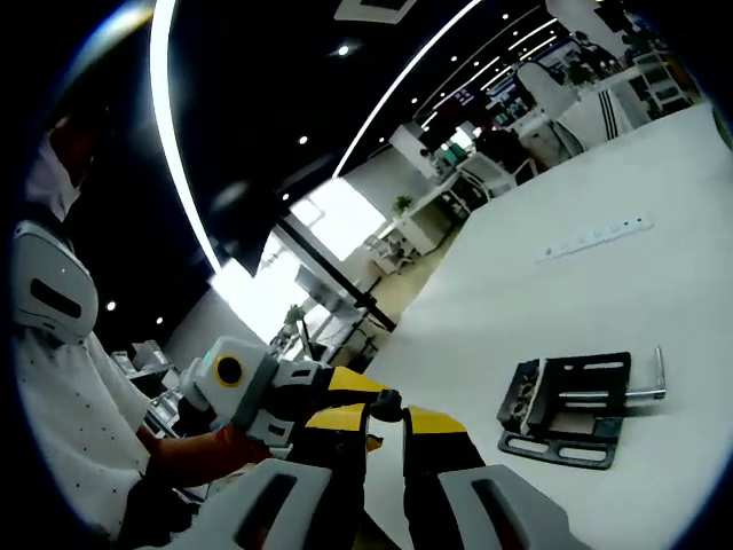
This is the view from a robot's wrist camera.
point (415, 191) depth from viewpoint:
5.79m
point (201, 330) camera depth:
3.39m
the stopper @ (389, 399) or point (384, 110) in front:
the stopper @ (389, 399)
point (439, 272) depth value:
0.87m
